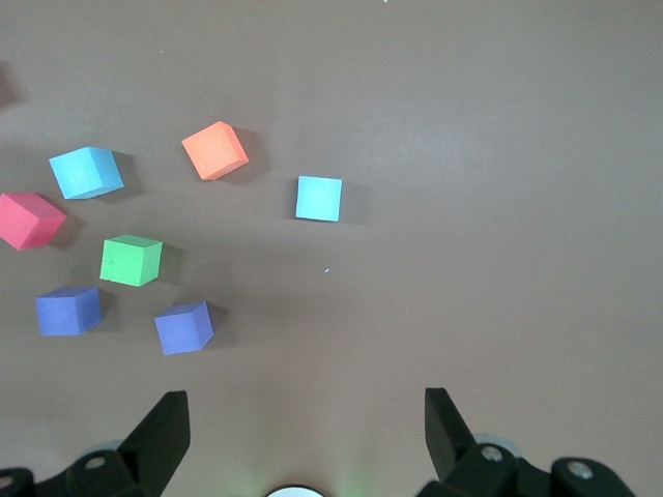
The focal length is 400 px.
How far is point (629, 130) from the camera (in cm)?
59.7
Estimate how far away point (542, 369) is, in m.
0.659
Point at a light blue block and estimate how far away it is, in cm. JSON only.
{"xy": [318, 194], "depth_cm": 56.4}
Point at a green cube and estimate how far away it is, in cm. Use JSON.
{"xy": [132, 258], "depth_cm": 58.0}
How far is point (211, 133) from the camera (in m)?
0.553
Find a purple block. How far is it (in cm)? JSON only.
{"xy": [184, 328], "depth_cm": 59.3}
